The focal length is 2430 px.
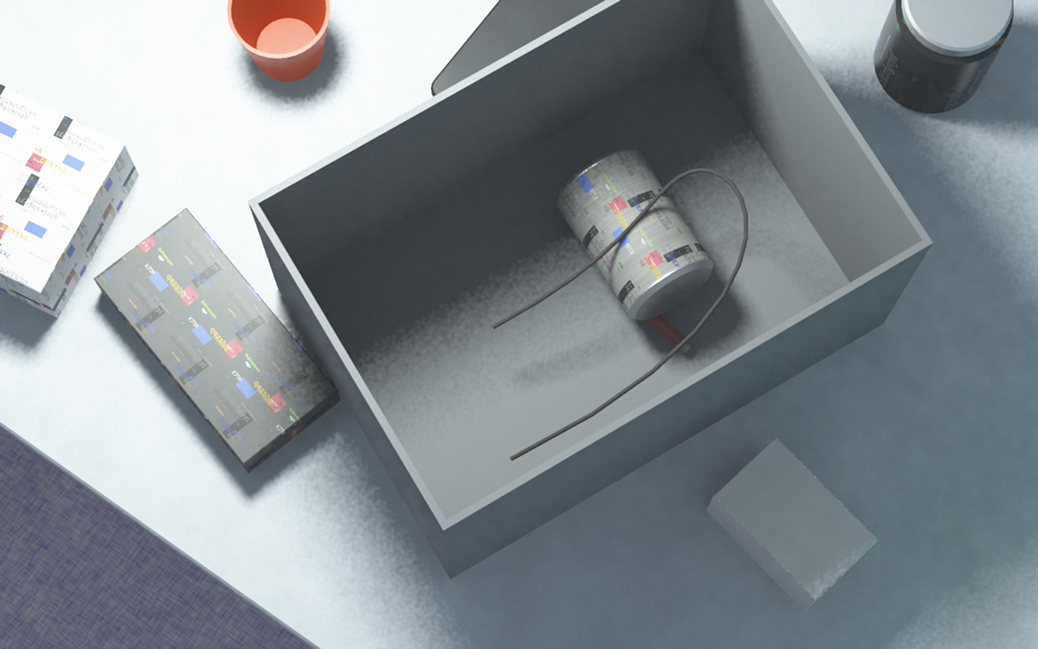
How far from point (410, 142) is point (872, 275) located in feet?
1.09

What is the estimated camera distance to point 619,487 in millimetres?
1808

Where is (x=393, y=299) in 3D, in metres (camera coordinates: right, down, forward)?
(-0.095, -0.019, 1.839)

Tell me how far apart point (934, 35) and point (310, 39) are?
18.97 inches

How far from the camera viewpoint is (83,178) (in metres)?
1.79

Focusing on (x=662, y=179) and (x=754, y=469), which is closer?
(x=754, y=469)

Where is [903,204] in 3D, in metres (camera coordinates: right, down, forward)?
(0.259, -0.080, 1.633)

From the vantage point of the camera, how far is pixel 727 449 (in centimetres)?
181.6

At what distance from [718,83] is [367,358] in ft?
1.14

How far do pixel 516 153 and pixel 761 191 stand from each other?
190mm

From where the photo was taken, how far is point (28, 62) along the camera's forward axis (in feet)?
6.19

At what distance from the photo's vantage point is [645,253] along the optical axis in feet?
5.80

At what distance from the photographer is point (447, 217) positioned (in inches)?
73.05

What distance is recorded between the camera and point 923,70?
179.6 cm

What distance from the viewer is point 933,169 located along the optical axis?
1.87 m
